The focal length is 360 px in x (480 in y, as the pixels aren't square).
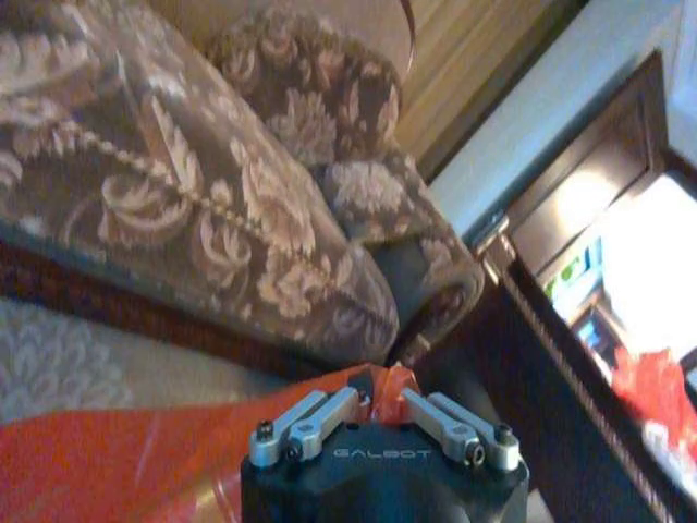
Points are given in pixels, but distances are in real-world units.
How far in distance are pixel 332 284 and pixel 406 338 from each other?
1.973ft

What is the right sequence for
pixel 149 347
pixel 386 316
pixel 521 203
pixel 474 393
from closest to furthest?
pixel 474 393 < pixel 149 347 < pixel 386 316 < pixel 521 203

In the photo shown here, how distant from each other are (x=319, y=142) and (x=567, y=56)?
6.607 feet

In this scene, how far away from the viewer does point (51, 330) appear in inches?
30.88

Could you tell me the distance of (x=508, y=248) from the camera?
7.878ft

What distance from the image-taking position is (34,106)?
484 mm

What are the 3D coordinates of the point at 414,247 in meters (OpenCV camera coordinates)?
(0.244, -0.047, 1.399)

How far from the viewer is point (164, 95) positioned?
2.214 feet

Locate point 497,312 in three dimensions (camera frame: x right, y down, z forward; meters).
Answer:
(0.279, 0.070, 0.681)

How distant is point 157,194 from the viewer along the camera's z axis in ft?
2.023

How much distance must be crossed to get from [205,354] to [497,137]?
230.7 centimetres

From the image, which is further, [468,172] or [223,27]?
[468,172]

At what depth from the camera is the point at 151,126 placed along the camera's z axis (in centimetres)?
60.2

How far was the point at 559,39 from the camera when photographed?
2506 mm

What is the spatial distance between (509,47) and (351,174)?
7.423 feet

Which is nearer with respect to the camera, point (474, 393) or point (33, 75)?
point (33, 75)

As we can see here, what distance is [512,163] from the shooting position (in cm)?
243.1

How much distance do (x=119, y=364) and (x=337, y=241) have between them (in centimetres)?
61.5

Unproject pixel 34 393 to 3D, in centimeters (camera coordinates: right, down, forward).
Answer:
(-63.7, 19.6, 70.1)

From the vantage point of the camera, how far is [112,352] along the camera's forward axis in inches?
34.25

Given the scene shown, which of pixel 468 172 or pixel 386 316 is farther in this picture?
pixel 468 172

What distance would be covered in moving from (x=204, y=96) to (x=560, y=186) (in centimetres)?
230.8

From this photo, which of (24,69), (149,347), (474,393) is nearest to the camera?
(24,69)
